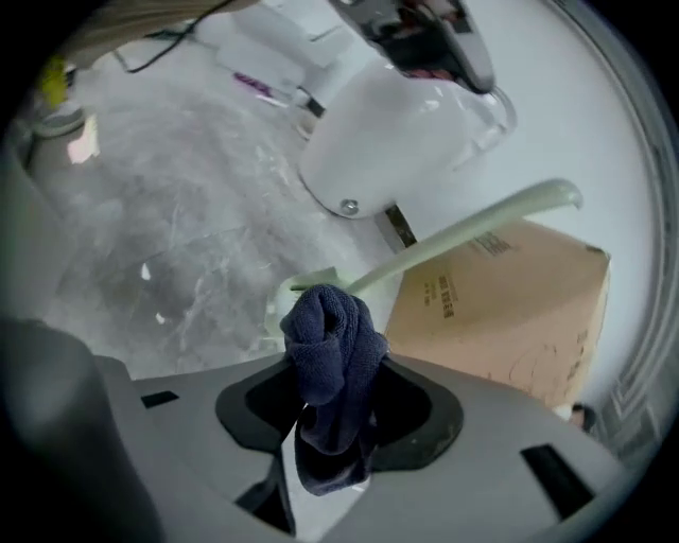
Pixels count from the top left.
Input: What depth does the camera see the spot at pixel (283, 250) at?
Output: 29.8 cm
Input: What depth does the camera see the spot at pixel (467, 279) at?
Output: 41.9 cm
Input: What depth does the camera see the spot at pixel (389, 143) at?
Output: 29.0 cm
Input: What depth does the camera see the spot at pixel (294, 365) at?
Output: 8.2 cm
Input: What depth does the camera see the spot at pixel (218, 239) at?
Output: 20.8 cm
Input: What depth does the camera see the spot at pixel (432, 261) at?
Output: 69.9 cm
